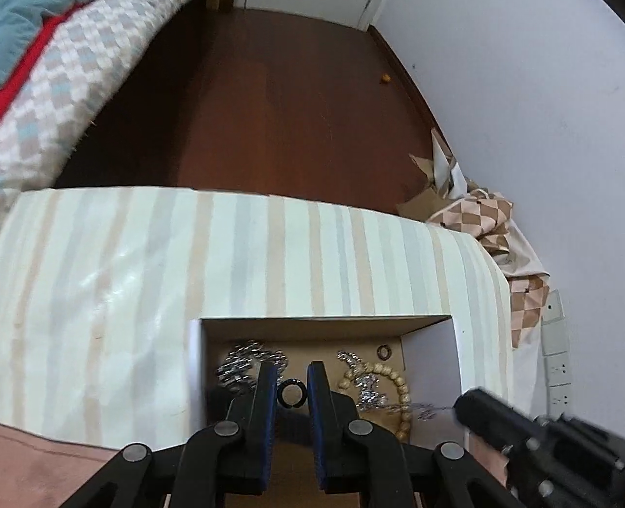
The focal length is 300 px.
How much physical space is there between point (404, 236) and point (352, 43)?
181.4 centimetres

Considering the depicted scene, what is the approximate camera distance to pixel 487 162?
2.985ft

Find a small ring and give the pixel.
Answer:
(384, 351)

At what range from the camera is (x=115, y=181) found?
27.14 inches

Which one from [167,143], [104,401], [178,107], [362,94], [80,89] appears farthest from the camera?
[362,94]

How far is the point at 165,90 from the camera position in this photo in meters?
0.896

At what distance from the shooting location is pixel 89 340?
17.4 centimetres

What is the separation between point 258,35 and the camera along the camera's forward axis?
127.3 centimetres

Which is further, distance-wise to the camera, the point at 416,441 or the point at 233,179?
the point at 233,179

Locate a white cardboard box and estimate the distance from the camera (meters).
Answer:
(195,351), 0.137 meters

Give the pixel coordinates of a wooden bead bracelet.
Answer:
(405,400)

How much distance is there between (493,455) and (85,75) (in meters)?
0.728

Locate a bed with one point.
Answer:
[44,107]

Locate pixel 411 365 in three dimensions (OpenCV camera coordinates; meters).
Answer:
(0.087, 0.092, 0.232)

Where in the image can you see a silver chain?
(239, 361)

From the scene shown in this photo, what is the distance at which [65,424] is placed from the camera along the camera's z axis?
0.451 ft

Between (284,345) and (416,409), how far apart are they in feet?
0.414

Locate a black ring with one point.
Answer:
(280, 395)

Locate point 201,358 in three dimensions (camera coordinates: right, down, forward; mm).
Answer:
(-61, 57, 149)

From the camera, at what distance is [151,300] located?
0.203 meters

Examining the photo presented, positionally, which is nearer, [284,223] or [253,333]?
[253,333]

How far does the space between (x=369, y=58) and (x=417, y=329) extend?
5.797 ft

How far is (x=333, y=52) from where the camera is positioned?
137.3 cm
